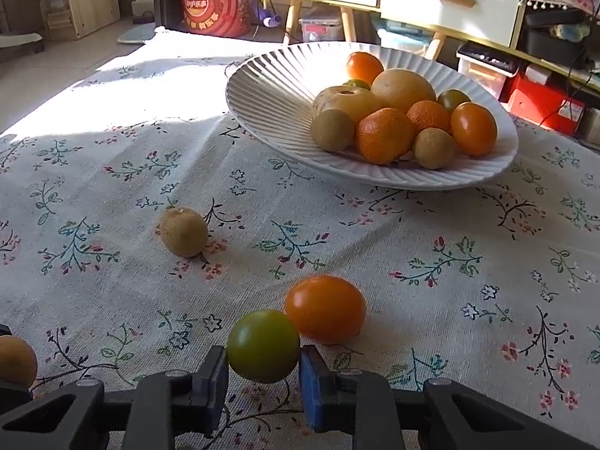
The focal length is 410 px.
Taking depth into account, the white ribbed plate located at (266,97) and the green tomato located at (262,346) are 201 mm apart.
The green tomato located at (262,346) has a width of 26 mm.
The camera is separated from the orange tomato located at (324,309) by 167 mm.
